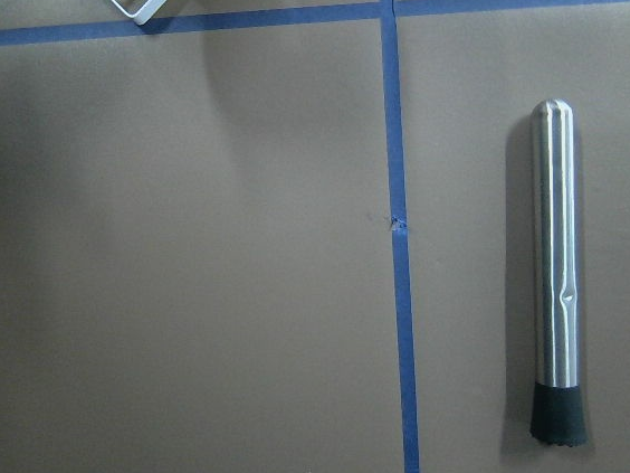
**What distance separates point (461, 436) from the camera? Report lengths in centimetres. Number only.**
34.5

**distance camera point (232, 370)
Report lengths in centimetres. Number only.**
34.1

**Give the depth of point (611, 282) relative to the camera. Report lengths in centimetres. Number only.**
33.9

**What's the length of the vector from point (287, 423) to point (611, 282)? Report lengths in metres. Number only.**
0.229

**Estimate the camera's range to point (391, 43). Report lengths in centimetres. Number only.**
32.7

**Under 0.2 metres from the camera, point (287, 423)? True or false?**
false

